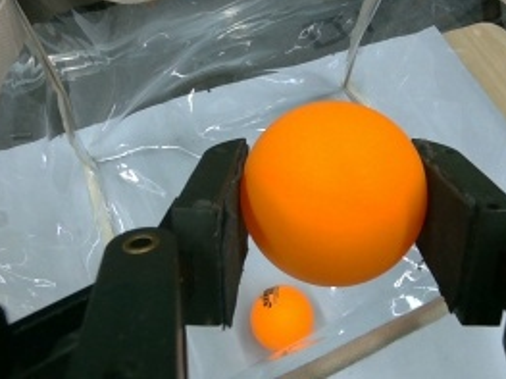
A grasp on the orange ball at 281,318 requires a jaw opening of about 3.7 cm.
The z-distance from the camera to the orange ball at 281,318 is 25.3 cm.
